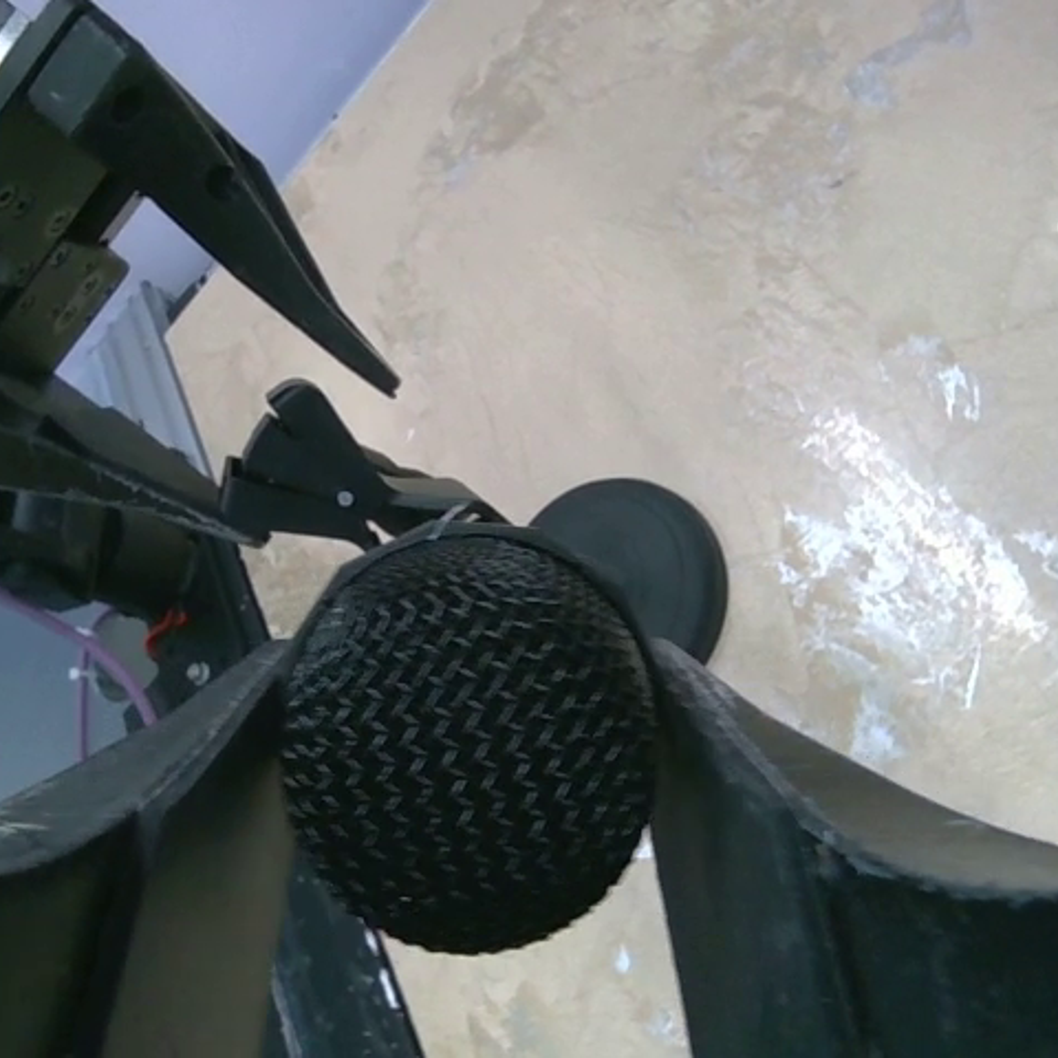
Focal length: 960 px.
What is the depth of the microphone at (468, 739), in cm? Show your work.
True size ~ 5.3 cm
Edges: (461, 953), (477, 526)
Size in the image = sqrt((477 - 461)**2 + (953 - 526)**2) = 427 px
Depth = focal length * true size / size in the image = 960 * 5.3 / 427 = 11.9 cm
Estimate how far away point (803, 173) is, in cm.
43.0
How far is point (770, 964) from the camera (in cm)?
8.4
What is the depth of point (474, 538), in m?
0.130
